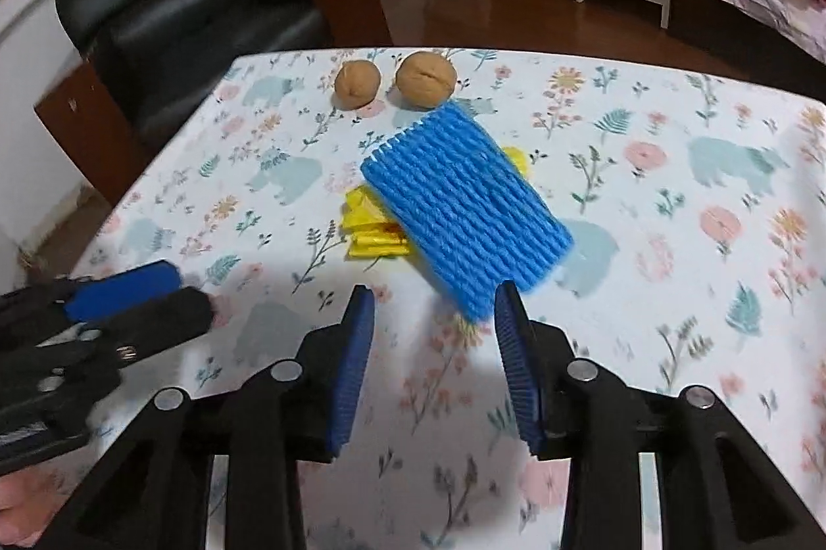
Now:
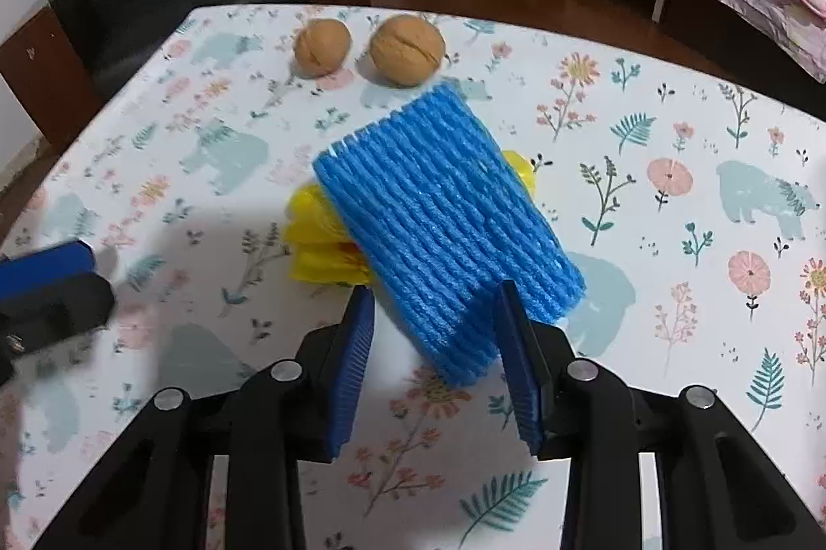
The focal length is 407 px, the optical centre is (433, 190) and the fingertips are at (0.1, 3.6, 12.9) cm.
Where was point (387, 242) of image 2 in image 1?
[417, 216]
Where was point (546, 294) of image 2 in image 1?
[542, 246]
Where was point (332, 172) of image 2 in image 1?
[374, 171]
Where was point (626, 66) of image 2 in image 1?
[605, 72]
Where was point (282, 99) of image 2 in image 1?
[328, 128]
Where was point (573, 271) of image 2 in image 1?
[562, 229]
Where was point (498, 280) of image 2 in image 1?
[503, 236]
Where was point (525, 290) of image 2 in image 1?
[525, 246]
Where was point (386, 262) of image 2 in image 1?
[417, 231]
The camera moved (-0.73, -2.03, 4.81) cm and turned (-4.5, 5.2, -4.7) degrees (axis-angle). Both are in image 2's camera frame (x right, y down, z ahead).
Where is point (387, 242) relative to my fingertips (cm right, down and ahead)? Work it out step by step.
Same point in image 1: (417, 216)
Lens distortion: small
Without the rotation = (417, 216) rotated by (4.5, -5.2, 4.7) degrees = (379, 181)
Disparity in y = 181 - 242 = -61 px
Pixels from centre = 181 - 190 = -9 px
Depth = (focal length * move down - pixels from centre * move ahead) / disparity = (407 * (-2.03) - (-9) * 4.81) / (-61) = (-826.21 - (-43.29)) / (-61) = -782.92 / (-61) = 12.8 cm
Right of the camera = (x - centre x) * depth / focal length = (387 - 433) * 12.8 / 407 = -1.4 cm
Down from the camera = (y - centre y) * depth / focal length = (242 - 190) * 12.8 / 407 = 1.6 cm
Offset = (right, down, depth) - fingertips = (-1.4, 1.6, 12.8) - (0.1, 3.6, 12.9) = (-1.5, -2.0, -0.1) cm
Between the fingers? no
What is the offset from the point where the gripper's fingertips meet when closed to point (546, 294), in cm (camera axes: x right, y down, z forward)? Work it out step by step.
Same point in image 1: (542, 246)
Lens distortion: small
Without the rotation = (542, 246) rotated by (4.5, -5.2, 4.7) degrees = (499, 220)
Disparity in y = 220 - 294 = -74 px
Pixels from centre = 220 - 190 = 30 px
Depth = (focal length * move down - pixels from centre * move ahead) / disparity = (407 * (-2.03) - 30 * 4.81) / (-74) = (-826.21 - 144.3) / (-74) = -970.51 / (-74) = 13.1 cm
Right of the camera: about 3.8 cm
Down from the camera: about 3.5 cm
Offset = (right, down, depth) - fingertips = (3.8, 3.5, 13.1) - (0.1, 3.6, 12.9) = (3.7, -0.1, 0.2) cm
Between the fingers? maybe
